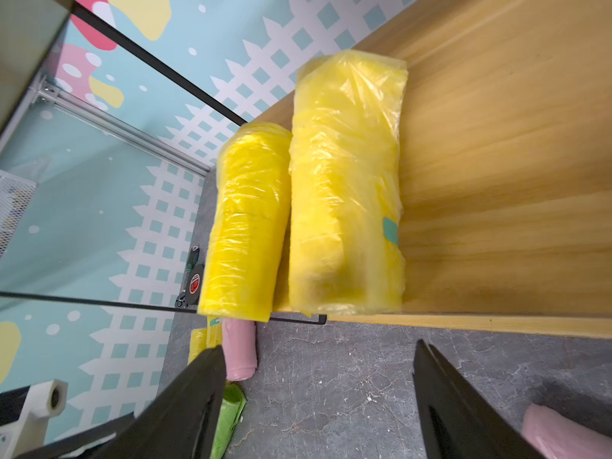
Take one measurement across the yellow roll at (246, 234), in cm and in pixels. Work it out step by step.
Real size ≈ 12.7 cm
Edges: (235, 318), (262, 122)
Size in pixels = sqrt((262 - 235)^2 + (318 - 122)^2) = 198 px
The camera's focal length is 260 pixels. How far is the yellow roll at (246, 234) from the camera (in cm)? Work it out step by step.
Depth = focal length * real size / size in pixels = 260 * 12.7 / 198 = 16.7 cm
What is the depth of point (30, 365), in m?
0.506
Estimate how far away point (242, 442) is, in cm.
39.4
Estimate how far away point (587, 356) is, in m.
0.196
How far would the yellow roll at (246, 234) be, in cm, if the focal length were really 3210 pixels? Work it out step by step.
Depth = focal length * real size / size in pixels = 3210 * 12.7 / 198 = 205.9 cm
